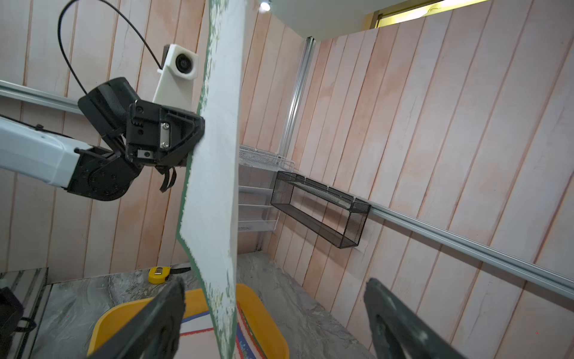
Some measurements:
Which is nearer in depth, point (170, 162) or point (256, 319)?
Point (170, 162).
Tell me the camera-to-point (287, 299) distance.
69.3 cm.
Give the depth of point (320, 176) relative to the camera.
82.6 cm.
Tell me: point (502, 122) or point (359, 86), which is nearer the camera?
Point (502, 122).
